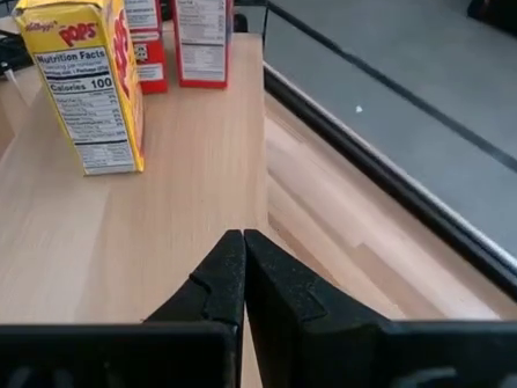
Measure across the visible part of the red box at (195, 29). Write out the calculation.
True span ≈ 4.2 cm
Endpoints: (175, 29), (230, 29)
Span in the image = 230 - 175 = 55 px
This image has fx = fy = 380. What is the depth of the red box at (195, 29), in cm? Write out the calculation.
Depth = focal length × true span / span in the image = 380 × 4.2 / 55 = 29.0 cm
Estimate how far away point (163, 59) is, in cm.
29.7
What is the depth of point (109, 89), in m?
0.21
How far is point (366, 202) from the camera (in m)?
0.43
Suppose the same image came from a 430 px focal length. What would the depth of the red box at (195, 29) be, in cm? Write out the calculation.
Depth = focal length × true span / span in the image = 430 × 4.2 / 55 = 32.8 cm
